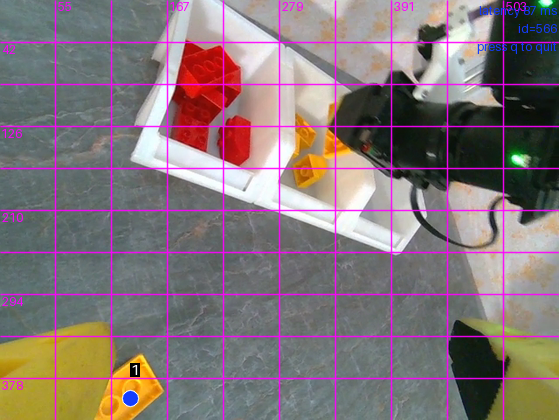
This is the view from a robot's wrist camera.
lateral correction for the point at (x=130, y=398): left
